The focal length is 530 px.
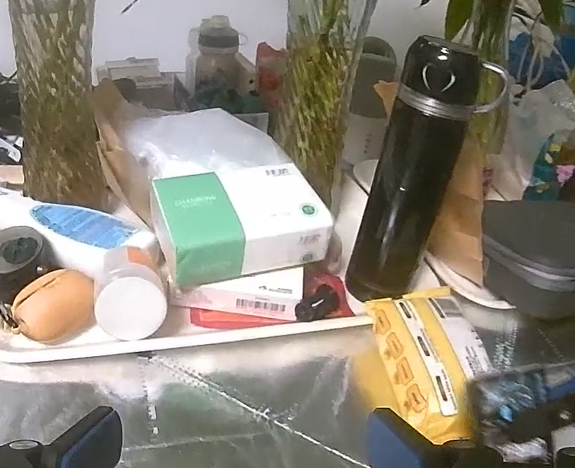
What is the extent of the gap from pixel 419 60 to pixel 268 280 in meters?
0.211

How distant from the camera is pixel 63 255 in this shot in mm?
412

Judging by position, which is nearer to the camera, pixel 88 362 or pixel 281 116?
pixel 88 362

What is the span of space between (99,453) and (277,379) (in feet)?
0.926

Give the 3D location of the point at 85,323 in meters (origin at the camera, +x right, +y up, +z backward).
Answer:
(-0.151, -0.066, -0.370)

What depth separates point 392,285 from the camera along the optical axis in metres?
0.466

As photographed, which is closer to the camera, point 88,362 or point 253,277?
point 88,362

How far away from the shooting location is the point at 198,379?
37.4cm

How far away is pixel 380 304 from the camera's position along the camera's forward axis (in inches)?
16.50

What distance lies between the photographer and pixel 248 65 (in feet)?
2.761

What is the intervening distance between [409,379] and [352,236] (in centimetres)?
22.2

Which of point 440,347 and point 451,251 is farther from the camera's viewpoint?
point 451,251

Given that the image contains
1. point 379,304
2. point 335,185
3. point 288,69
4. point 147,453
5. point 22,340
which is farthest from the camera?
point 335,185

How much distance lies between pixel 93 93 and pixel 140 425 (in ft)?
1.117

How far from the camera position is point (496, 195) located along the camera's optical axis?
0.668m

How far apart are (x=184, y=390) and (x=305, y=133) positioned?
0.281 metres

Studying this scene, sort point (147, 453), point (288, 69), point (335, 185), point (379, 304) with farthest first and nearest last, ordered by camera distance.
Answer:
point (335, 185) → point (288, 69) → point (379, 304) → point (147, 453)

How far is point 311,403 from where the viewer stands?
1.226 feet

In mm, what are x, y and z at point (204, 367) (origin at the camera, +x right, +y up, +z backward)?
(-63, -100, -384)

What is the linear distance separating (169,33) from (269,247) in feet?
2.217

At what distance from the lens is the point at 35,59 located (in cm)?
40.8

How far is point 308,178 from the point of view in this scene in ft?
1.753

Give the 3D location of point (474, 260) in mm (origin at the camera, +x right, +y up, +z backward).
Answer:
(187, -23, -500)
